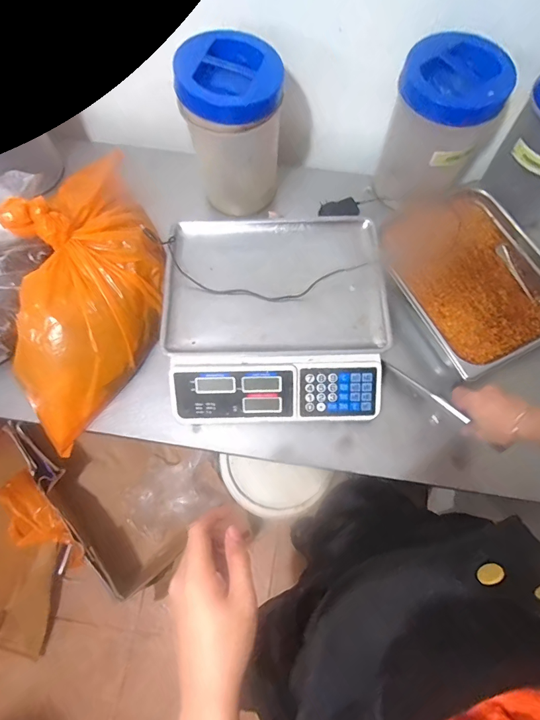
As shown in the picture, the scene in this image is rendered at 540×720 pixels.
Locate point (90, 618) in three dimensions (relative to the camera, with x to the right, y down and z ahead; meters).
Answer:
(-0.565, 0.816, 1.215)

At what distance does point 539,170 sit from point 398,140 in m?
0.239

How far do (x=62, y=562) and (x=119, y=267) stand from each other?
1.093m

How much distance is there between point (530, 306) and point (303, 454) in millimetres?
484

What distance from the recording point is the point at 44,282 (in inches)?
22.58

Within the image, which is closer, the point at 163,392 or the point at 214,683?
the point at 214,683

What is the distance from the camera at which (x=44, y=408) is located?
0.587 m

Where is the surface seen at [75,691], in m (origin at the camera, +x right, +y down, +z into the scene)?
(-0.583, 0.996, 1.155)

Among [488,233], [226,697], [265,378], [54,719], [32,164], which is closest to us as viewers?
[226,697]

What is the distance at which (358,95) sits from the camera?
0.685m

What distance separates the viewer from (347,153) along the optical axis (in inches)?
30.00

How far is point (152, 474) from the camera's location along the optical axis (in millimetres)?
1227

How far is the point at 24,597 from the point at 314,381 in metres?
1.312

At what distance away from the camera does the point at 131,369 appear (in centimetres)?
63.5

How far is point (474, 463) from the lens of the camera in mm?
609

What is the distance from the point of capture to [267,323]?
0.583 m

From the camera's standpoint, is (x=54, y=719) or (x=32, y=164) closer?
(x=32, y=164)

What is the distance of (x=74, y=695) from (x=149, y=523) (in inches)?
21.50

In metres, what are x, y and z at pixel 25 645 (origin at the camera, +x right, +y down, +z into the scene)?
(-0.750, 0.875, 1.180)

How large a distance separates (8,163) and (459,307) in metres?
0.902

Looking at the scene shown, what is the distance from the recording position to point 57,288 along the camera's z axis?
1.882 feet

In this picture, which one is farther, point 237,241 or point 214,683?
point 237,241

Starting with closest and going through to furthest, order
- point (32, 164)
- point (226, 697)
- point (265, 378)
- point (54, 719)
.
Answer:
point (226, 697) < point (265, 378) < point (32, 164) < point (54, 719)
